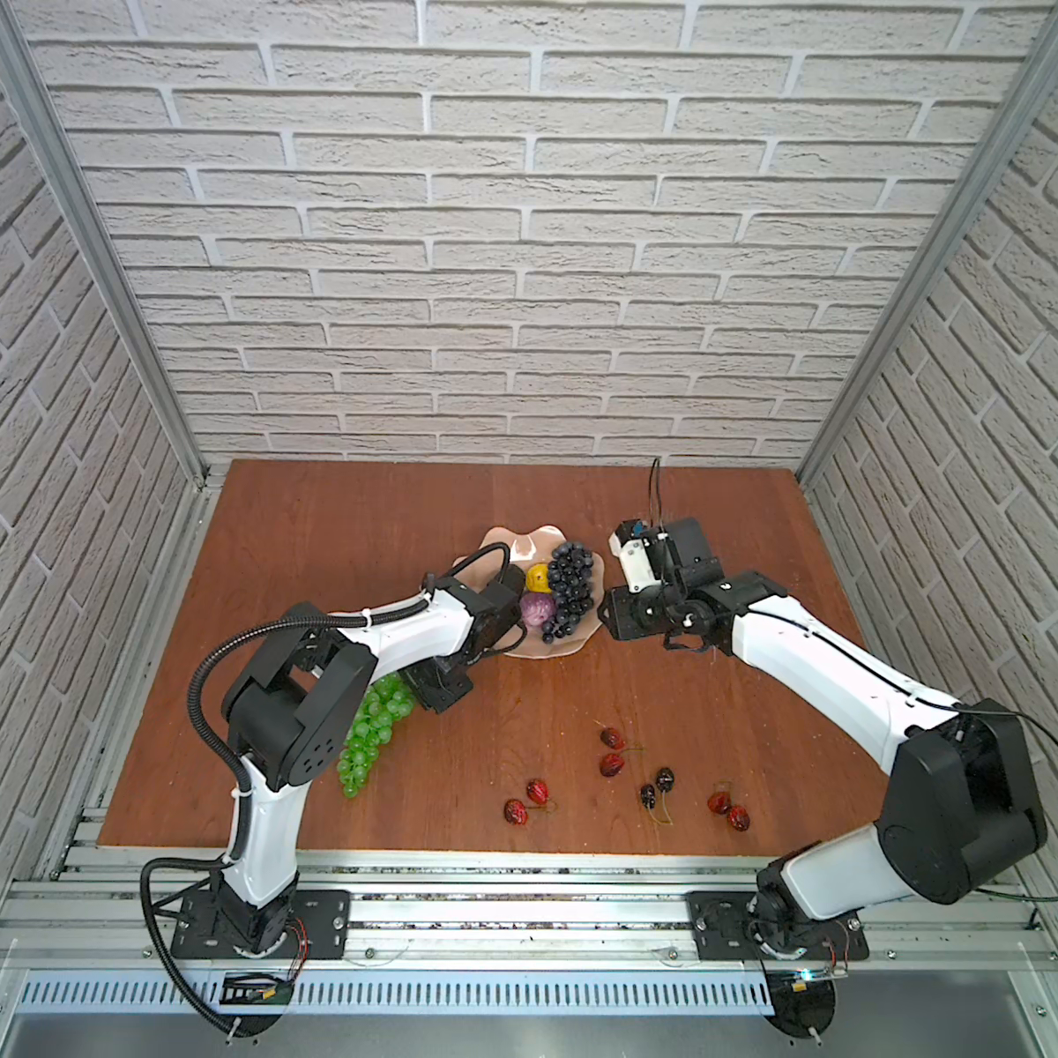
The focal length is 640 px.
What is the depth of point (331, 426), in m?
1.206
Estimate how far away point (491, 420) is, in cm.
120.6
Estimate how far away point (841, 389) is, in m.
1.141
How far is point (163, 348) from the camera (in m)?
1.072
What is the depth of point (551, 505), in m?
1.211
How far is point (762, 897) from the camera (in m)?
0.683
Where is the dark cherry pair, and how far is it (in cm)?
(665, 778), 84.9 cm
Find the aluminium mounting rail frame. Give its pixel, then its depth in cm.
(434, 934), 76.1 cm
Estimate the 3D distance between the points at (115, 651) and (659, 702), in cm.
84.3
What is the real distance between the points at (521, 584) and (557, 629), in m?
0.104
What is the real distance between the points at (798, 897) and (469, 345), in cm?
88.0
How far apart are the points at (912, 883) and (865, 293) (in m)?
0.878
